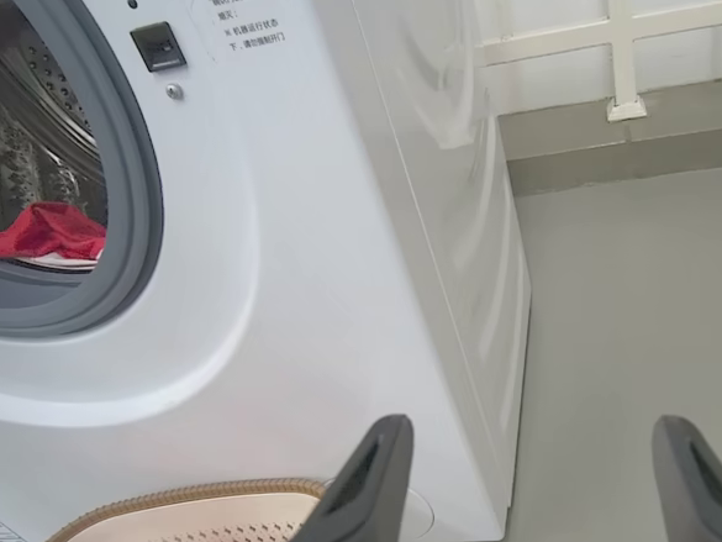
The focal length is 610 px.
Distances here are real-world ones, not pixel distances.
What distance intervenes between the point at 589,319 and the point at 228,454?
466 millimetres

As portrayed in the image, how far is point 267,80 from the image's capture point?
33.1cm

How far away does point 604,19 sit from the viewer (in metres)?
1.076

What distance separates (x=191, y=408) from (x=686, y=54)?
1102mm

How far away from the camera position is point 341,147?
0.339 meters

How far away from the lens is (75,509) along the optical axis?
62.6cm

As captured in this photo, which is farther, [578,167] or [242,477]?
[578,167]

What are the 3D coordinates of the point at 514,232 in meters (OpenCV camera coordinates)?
(0.181, -0.047, 0.718)

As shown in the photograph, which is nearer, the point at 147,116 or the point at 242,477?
the point at 147,116

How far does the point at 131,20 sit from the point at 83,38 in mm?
30

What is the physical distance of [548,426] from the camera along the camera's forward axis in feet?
2.059

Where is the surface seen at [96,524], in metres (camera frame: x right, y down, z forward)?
(-0.224, 0.220, 0.567)

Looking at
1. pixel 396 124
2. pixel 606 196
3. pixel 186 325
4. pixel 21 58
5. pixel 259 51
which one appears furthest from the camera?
pixel 606 196

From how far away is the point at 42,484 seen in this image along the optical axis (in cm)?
61.4

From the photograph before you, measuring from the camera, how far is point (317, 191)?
35.8cm

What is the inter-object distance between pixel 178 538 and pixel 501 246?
41.2cm

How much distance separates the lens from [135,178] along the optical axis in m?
0.408

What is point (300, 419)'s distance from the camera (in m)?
0.476

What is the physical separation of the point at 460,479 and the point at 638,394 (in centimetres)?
26.6

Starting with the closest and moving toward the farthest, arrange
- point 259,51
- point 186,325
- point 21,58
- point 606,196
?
point 259,51
point 186,325
point 21,58
point 606,196

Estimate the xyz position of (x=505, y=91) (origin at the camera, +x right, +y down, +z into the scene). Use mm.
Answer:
(281, -352, 1198)

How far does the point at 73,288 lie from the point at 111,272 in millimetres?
61
